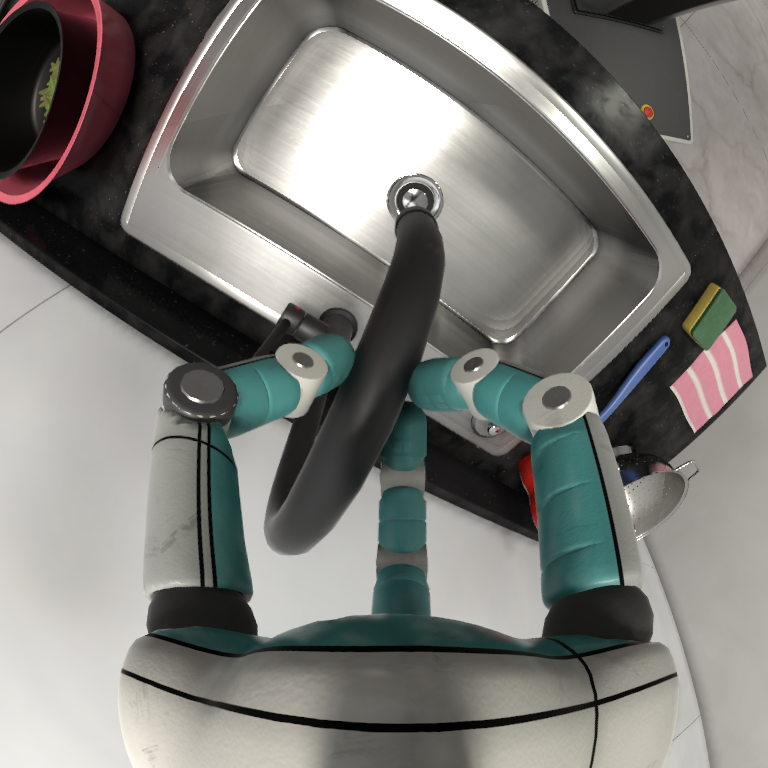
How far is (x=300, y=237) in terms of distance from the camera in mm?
470

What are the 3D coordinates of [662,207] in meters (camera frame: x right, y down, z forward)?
(0.375, -0.237, 0.349)

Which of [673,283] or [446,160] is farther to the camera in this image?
[446,160]

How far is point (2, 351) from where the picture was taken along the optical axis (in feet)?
0.763

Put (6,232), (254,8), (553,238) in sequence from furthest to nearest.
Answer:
(553,238) → (6,232) → (254,8)

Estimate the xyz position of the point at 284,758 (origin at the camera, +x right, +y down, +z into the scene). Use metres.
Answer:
(-0.008, 0.028, 0.016)

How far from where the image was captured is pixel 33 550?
0.167 meters

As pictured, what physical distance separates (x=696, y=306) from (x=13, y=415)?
0.876 m

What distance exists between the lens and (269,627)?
0.260 metres

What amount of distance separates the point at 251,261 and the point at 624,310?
20.91 inches

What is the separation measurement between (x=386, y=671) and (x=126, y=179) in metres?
0.568

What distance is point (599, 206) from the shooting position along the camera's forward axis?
42.8 cm

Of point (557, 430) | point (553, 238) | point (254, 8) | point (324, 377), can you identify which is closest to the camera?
point (557, 430)

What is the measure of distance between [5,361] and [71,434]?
123 millimetres

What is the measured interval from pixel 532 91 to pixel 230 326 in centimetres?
49.3

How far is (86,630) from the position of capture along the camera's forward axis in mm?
160

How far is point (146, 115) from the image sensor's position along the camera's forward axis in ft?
1.004

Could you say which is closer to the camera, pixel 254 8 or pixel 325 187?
pixel 254 8

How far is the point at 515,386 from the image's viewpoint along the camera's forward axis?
0.291 feet

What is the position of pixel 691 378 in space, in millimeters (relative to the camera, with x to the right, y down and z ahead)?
(558, -10, 497)

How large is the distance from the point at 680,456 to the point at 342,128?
5.098 feet

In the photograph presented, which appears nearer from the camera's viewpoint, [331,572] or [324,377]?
[324,377]

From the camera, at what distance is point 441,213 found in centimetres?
54.2
